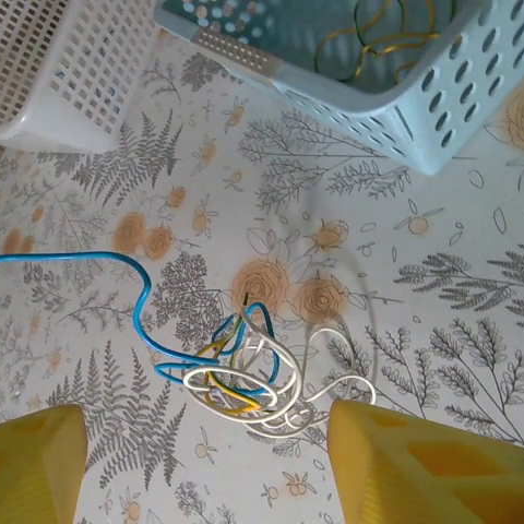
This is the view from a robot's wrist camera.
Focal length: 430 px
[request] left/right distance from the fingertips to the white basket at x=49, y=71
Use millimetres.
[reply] 116 millimetres left.
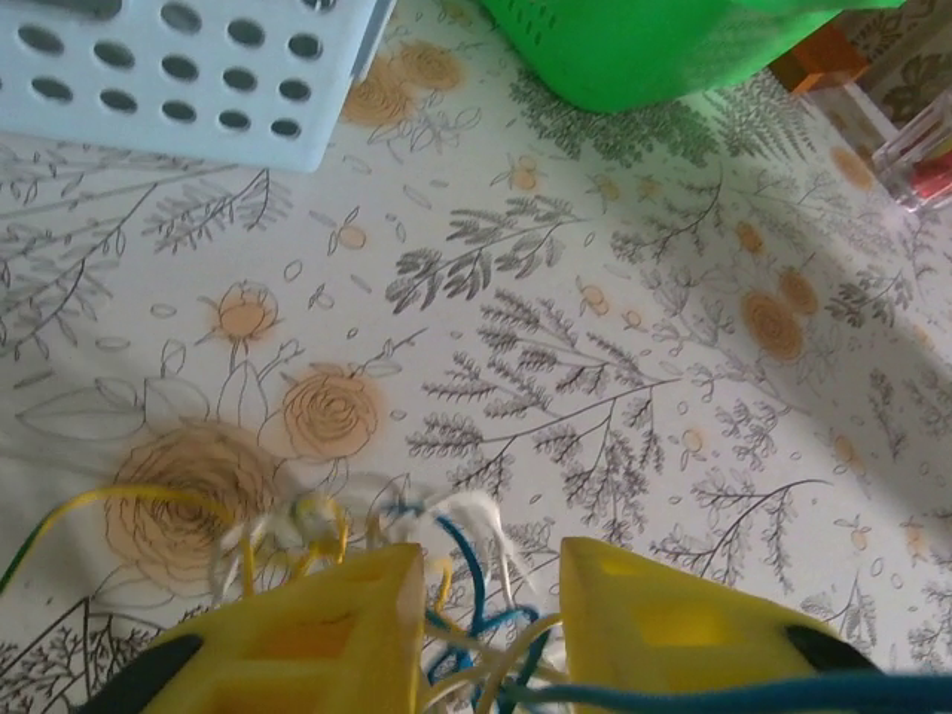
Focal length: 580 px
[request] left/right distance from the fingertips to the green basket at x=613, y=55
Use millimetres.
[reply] 55 millimetres right.
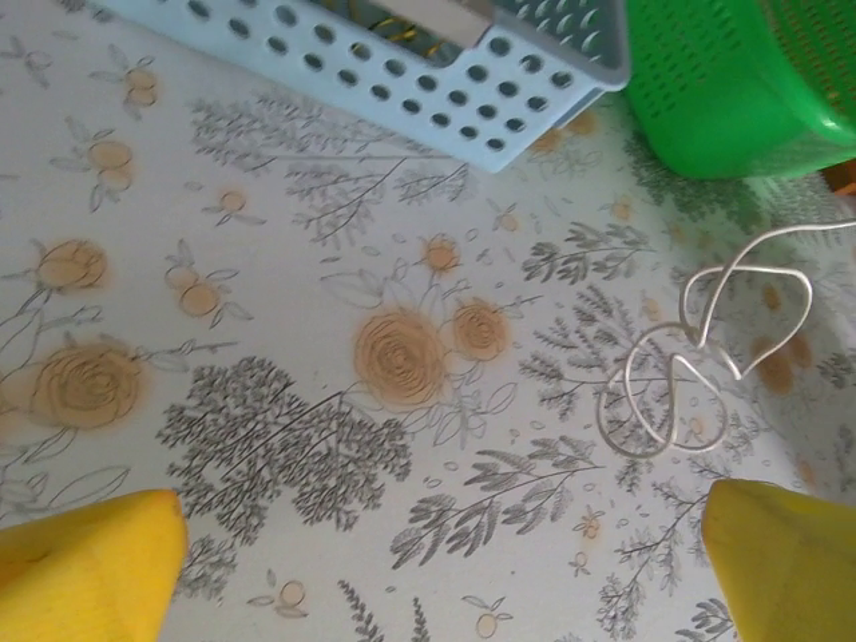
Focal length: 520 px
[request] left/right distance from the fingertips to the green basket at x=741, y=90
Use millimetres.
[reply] 160 millimetres right.
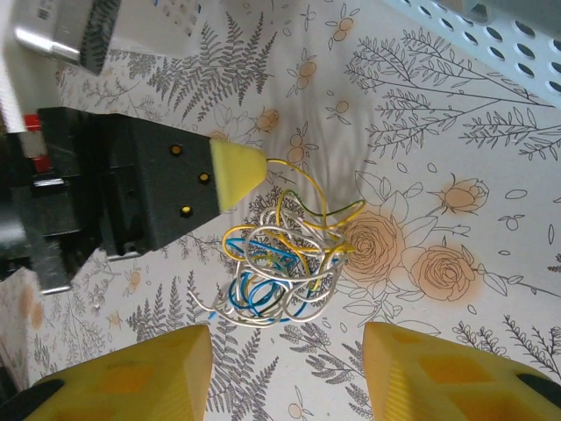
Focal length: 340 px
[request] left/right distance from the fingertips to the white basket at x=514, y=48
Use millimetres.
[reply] 91 millimetres right.
